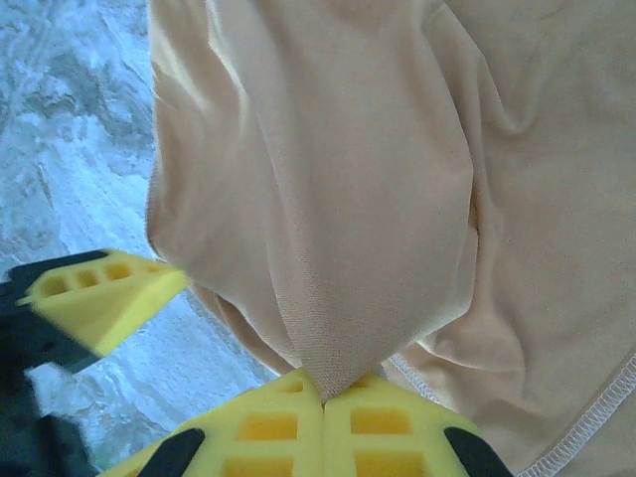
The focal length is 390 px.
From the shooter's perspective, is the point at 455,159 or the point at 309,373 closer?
the point at 309,373

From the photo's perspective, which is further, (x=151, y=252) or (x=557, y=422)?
(x=151, y=252)

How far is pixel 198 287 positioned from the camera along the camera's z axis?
284 mm

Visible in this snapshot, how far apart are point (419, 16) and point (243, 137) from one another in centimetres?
11.8

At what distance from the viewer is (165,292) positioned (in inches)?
7.57

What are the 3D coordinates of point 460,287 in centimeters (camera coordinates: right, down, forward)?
(7.1, 2.4, 19.4)

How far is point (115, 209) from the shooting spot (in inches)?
13.25

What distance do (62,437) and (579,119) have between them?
10.59 inches

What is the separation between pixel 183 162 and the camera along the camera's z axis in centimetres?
26.6

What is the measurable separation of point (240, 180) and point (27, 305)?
0.130m

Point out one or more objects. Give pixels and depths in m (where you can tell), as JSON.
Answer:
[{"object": "desk", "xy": [70, 119], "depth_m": 0.359}, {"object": "t-shirt", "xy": [338, 199]}]

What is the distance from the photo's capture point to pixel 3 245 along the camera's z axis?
43.4 cm

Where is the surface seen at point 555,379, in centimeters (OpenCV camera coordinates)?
(11.6, 6.9, 19.0)

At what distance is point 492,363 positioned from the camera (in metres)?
0.201

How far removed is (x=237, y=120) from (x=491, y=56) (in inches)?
5.83

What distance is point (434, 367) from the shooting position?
21.4 cm

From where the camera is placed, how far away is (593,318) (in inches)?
7.11

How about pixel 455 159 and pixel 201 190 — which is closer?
pixel 455 159
